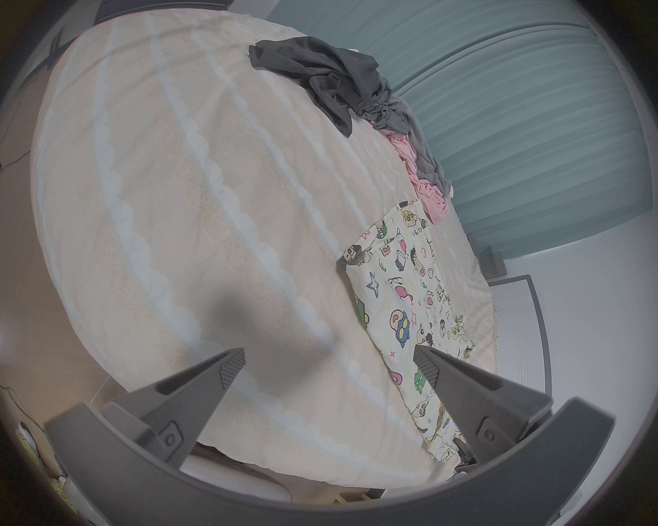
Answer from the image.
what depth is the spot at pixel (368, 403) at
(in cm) Approx. 17.1cm.
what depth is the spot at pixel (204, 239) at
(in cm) Approx. 11.0cm.
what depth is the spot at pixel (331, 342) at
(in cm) Approx. 16.0cm.
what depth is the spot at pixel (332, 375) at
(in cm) Approx. 15.1cm.
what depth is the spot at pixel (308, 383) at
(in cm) Approx. 13.5cm.
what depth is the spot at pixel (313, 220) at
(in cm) Approx. 18.4cm.
